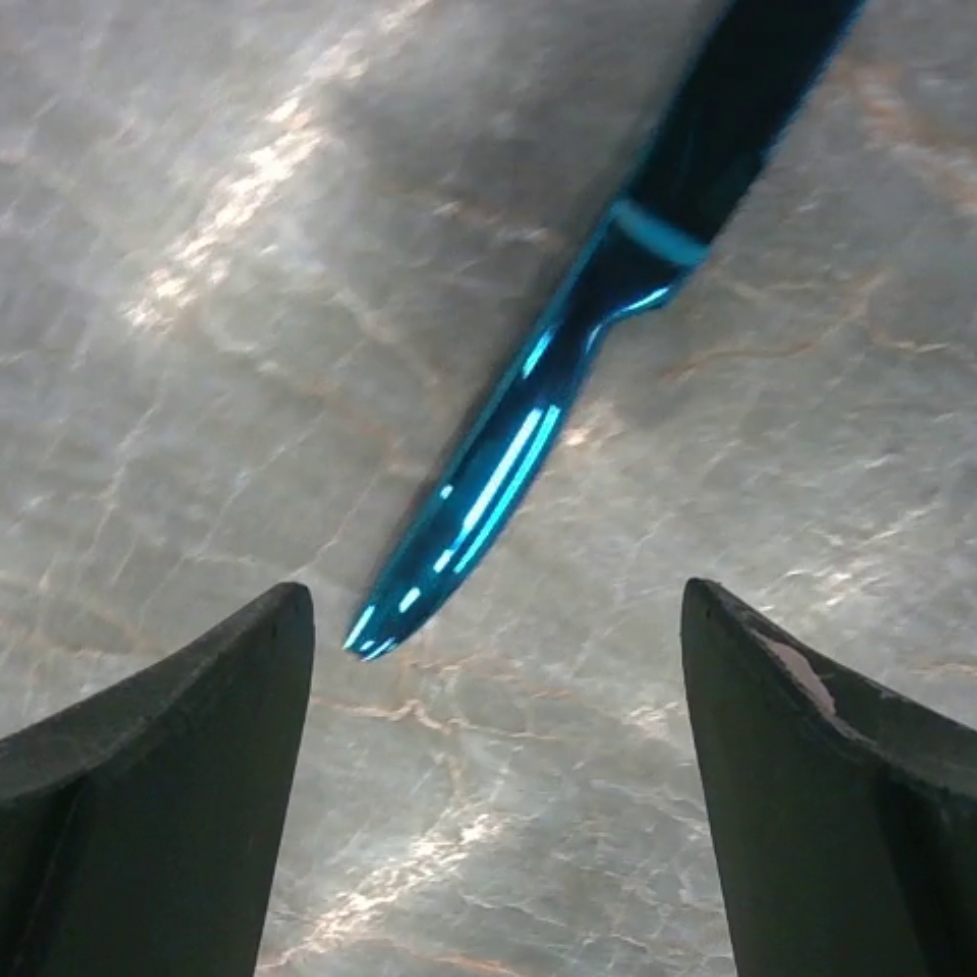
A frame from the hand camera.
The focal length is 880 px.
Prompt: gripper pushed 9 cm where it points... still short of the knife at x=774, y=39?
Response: no

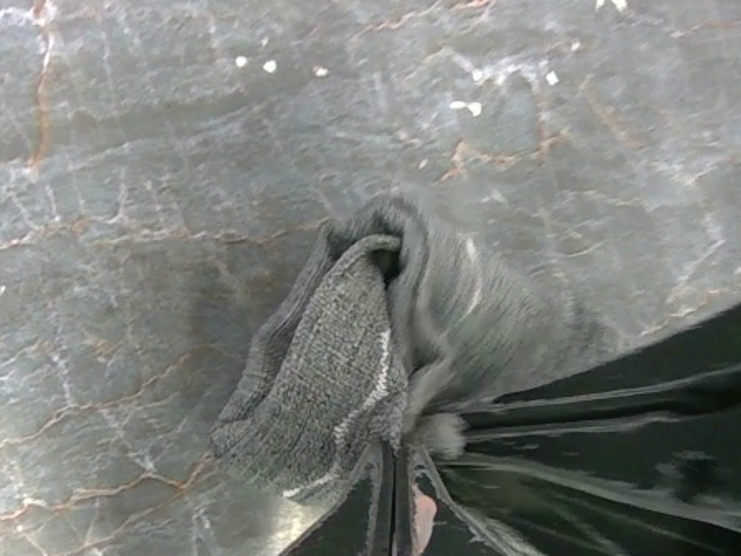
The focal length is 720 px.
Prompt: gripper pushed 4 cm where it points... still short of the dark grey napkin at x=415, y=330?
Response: no

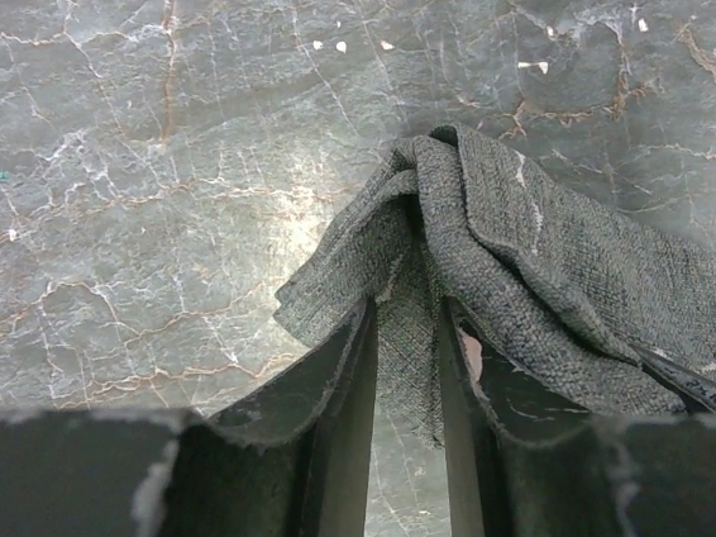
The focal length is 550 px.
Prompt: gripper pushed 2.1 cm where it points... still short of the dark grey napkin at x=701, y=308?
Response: no

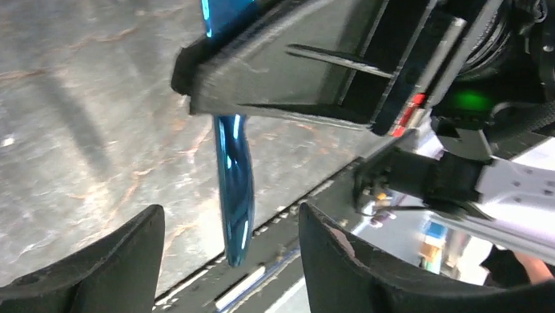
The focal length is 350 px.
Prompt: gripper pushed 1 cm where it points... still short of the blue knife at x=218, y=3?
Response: yes

